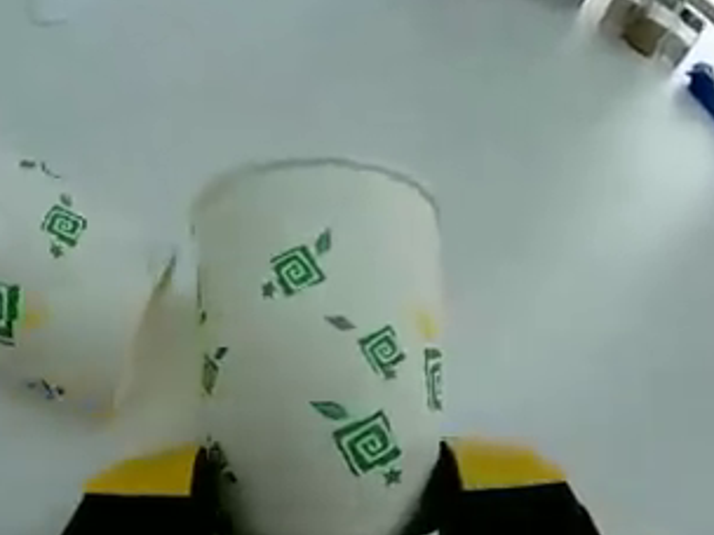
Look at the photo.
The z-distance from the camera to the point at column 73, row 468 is 12.7 cm.
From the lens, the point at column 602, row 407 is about 20.4 cm away.
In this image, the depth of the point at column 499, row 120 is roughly 30.7 cm.
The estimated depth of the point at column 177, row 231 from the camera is 18.6 cm.
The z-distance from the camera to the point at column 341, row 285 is 9.7 cm.
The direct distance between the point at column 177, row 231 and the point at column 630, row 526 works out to 23.2 cm.
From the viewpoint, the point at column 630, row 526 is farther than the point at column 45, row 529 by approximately 6.0 cm.
